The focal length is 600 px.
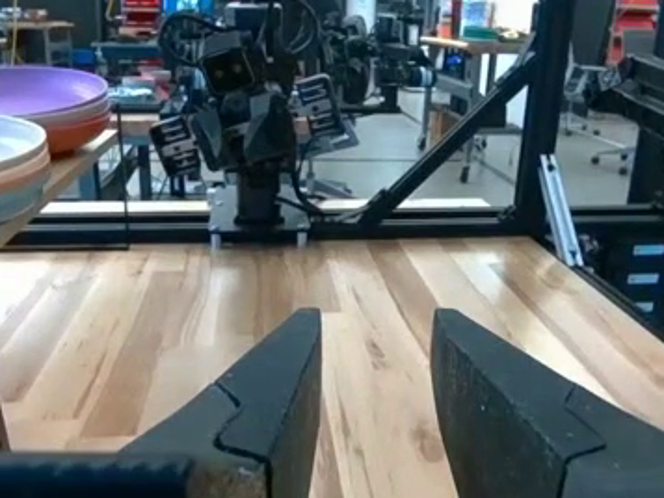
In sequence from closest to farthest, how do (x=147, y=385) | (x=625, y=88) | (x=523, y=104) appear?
(x=147, y=385), (x=523, y=104), (x=625, y=88)

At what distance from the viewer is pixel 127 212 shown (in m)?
0.80

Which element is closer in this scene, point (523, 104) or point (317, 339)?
point (317, 339)

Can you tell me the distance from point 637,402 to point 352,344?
228 millimetres

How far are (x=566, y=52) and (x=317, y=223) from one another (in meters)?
0.38

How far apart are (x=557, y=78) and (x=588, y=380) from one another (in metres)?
0.41

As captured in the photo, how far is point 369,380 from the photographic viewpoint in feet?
1.58

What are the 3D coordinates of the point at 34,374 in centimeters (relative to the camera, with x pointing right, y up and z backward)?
(-23.5, -9.9, -47.6)

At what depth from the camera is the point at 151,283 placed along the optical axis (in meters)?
0.65

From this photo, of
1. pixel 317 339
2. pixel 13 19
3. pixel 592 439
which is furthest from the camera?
pixel 13 19

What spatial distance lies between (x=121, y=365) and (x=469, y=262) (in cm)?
41.1

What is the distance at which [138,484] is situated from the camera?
0.04 m

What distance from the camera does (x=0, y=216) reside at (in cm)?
35.9

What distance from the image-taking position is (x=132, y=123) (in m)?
1.78

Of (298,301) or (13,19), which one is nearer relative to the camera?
(298,301)

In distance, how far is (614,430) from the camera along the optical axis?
6.4 centimetres

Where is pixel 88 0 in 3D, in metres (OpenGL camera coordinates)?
(-1.694, 1.727, -4.108)

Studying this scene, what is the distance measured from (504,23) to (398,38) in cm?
180.7

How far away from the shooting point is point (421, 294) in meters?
0.64

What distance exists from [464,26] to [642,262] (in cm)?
318.4

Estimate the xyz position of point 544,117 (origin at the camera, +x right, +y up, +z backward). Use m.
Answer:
(0.270, 0.167, -0.763)

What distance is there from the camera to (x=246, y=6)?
59.9 centimetres

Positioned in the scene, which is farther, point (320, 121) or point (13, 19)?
point (13, 19)
